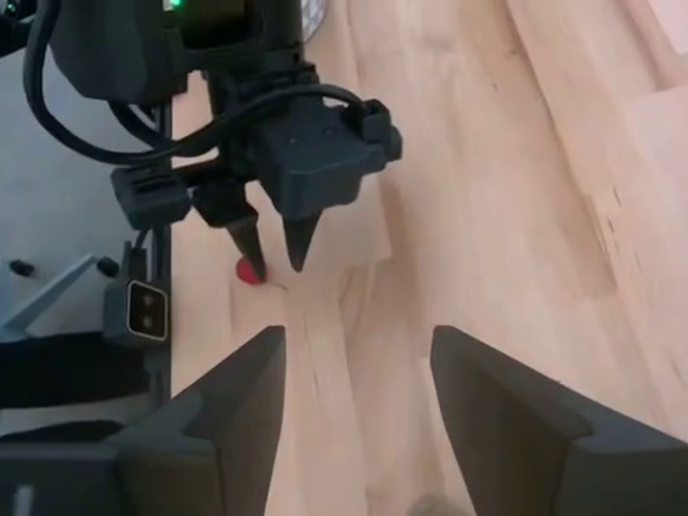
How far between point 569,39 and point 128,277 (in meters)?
0.403

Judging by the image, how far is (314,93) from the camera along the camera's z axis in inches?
9.57

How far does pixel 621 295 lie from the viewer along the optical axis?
30.6cm

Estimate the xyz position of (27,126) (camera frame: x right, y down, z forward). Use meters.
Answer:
(-1.331, -0.553, 1.883)

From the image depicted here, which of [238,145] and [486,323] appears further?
[486,323]

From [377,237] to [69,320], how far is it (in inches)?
56.56

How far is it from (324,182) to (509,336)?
0.174 m

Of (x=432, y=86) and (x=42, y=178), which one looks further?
(x=42, y=178)

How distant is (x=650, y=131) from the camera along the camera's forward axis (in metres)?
0.338

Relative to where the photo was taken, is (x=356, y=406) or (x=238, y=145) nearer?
(x=238, y=145)

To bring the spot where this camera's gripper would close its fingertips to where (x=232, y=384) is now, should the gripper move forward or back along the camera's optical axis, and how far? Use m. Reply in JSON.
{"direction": "back", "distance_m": 0.037}

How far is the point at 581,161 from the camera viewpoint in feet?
1.131

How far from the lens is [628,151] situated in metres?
0.338

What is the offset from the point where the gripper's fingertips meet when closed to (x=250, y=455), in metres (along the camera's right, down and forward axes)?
(-0.020, 0.011, -0.039)

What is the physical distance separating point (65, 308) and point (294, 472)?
1451 mm

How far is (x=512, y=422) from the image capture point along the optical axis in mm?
73

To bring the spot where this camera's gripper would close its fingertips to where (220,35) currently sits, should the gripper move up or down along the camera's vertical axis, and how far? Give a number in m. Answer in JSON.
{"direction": "up", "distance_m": 0.126}

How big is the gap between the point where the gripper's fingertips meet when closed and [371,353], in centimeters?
23.2

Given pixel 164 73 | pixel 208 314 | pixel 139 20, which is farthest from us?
pixel 208 314

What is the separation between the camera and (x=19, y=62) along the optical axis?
206.4 cm

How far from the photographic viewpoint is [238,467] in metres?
0.064

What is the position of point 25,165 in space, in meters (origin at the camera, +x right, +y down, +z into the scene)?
(-1.283, -0.372, 1.797)

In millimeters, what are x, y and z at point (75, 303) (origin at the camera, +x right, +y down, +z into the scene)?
(-877, 147, 1468)

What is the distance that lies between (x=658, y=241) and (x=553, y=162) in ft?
0.285

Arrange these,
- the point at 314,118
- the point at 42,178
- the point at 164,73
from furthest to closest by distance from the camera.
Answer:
1. the point at 42,178
2. the point at 314,118
3. the point at 164,73

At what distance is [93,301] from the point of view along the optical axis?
145.0 cm

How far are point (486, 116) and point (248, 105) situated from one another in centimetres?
21.7
